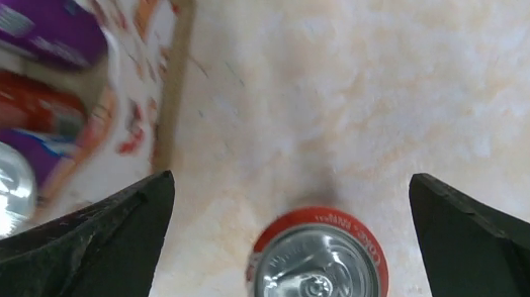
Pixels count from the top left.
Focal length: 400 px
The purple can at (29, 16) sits eighteen centimetres from the gripper's fingertips.
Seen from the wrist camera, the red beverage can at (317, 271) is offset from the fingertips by one centimetre to the right.
